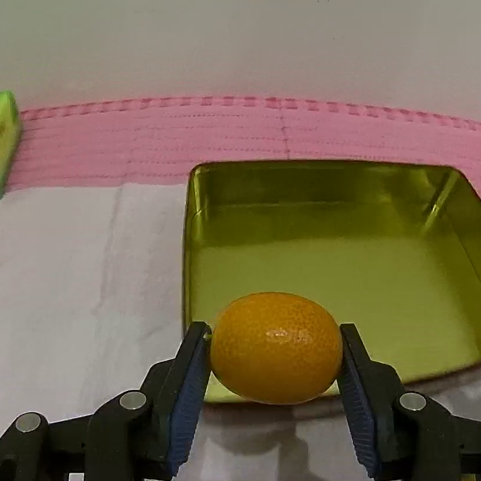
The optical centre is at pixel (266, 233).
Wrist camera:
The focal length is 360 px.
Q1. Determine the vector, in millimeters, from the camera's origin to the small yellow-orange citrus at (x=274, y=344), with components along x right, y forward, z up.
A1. (1, 97, -30)

